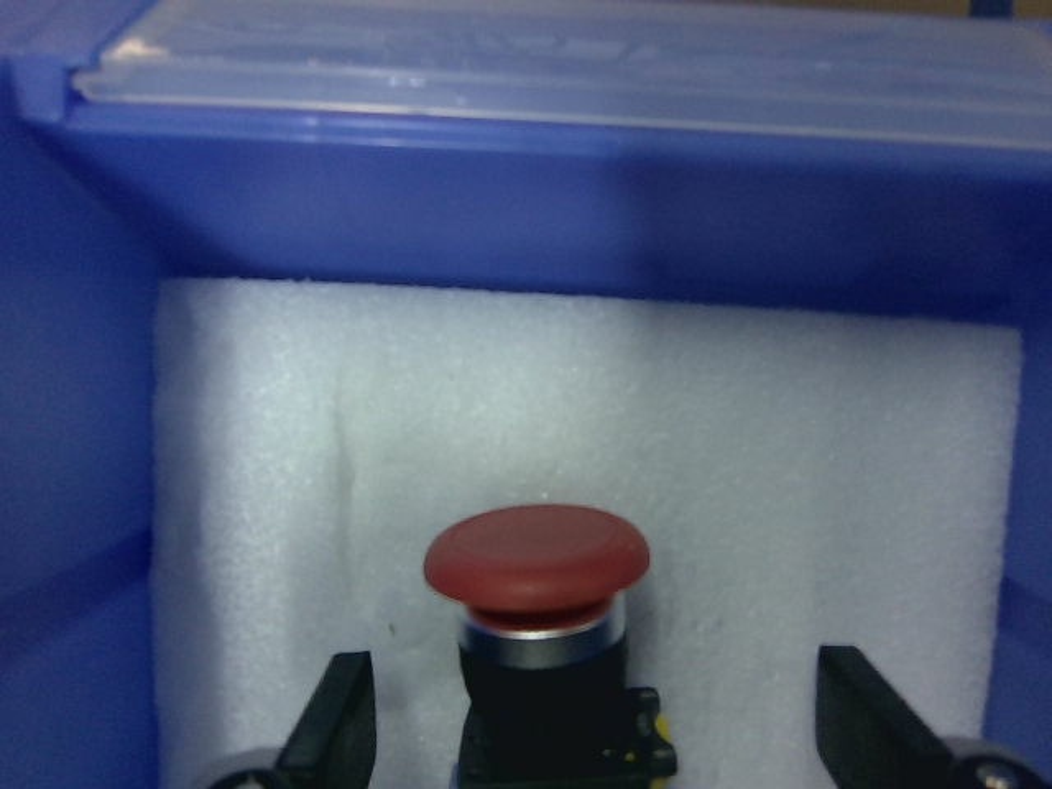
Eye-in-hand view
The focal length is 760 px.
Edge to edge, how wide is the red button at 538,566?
0.037 meters
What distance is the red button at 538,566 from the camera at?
0.120 meters
